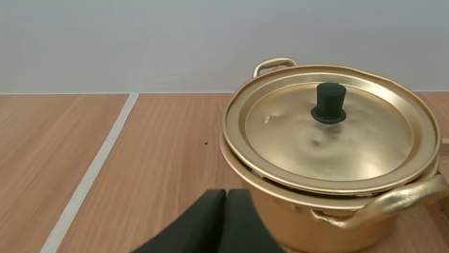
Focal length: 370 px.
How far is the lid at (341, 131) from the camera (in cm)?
28.4
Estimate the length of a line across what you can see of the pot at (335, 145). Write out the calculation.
True span ≈ 18.4 cm
Edge pixels: (281, 58), (388, 233)
Span in pixels = √((388 − 281)² + (233 − 58)²) = 205 px
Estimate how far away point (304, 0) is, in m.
0.439
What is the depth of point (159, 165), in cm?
36.5
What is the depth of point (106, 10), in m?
0.438
